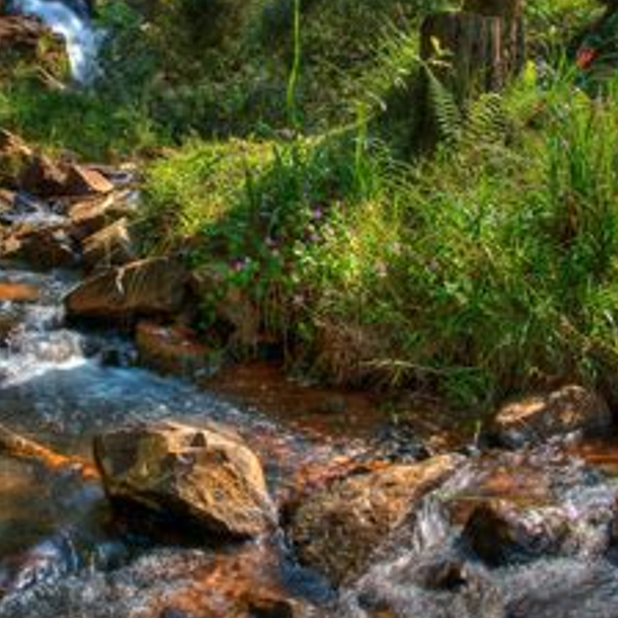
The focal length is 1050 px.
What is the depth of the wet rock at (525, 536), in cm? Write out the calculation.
Opposite edges: (462, 531), (575, 532)
True span ≈ 35.6 cm
Apparent span = √((575 - 462)² + (532 - 531)²) = 113 px
Distance = focal length · true span / apparent span = 1050 · 35.6 / 113 = 330.8 cm
